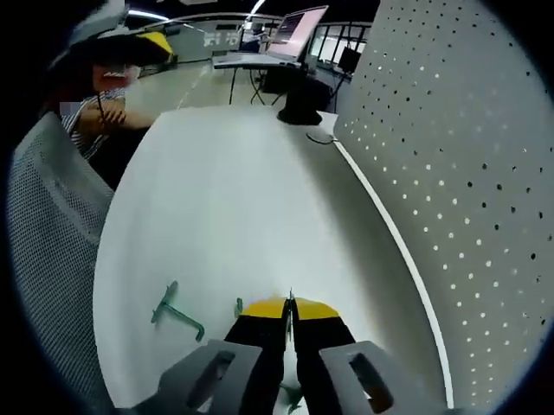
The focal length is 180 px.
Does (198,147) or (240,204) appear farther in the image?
(198,147)

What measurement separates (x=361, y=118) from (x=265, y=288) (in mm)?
283

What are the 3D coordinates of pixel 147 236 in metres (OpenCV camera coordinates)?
(-0.145, 0.026, 0.150)

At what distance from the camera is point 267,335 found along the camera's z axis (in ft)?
0.207

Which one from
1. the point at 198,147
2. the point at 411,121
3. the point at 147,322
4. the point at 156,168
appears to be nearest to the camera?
the point at 147,322

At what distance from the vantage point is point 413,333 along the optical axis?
134mm

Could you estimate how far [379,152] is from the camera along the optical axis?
231 mm

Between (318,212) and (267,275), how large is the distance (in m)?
0.100

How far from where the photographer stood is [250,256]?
0.543ft

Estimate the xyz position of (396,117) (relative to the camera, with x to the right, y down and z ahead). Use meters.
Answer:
(0.147, -0.126, 0.186)

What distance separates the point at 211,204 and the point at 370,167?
230 mm

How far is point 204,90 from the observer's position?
8.634 feet

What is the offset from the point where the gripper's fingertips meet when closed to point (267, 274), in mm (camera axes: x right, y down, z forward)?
(-28, 1, 30)

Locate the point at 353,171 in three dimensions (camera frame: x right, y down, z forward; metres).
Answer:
(0.114, -0.068, 0.290)

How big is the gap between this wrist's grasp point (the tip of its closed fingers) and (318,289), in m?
0.039

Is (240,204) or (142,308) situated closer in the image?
(142,308)

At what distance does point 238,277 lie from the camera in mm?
150

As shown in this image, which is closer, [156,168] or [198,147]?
[156,168]

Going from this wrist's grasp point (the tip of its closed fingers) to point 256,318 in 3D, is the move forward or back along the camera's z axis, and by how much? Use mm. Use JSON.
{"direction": "back", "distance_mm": 54}

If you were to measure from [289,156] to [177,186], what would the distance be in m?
0.172

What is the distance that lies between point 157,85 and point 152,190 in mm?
5050

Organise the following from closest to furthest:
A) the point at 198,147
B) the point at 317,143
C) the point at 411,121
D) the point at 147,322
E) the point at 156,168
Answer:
the point at 147,322
the point at 411,121
the point at 156,168
the point at 198,147
the point at 317,143

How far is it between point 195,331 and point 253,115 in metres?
0.398

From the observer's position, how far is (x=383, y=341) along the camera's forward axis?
129 mm

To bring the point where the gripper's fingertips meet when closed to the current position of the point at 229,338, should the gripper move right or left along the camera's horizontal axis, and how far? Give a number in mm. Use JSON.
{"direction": "left", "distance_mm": 34}

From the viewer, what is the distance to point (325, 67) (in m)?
1.967

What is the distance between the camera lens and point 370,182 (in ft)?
0.850
